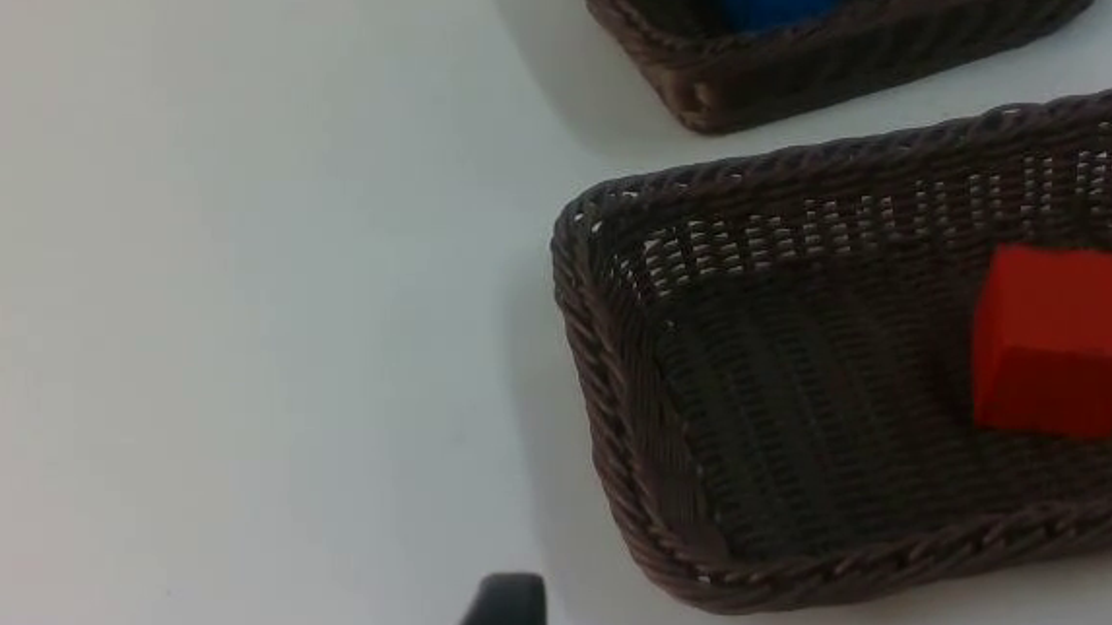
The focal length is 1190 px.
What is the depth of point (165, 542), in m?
0.455
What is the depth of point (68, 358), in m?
0.516
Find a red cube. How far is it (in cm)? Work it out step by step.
Position in the image: (1060, 344)
Edge pixels: (1054, 434), (1068, 252)
Size in pixels = √((1068 − 1054)² + (434 − 252)²) = 183 px
Physical size ≈ 6.8 cm
Depth = focal length × physical size / size in pixels = 1190 × 6.8 / 183 = 44.2 cm
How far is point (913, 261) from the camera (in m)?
0.507
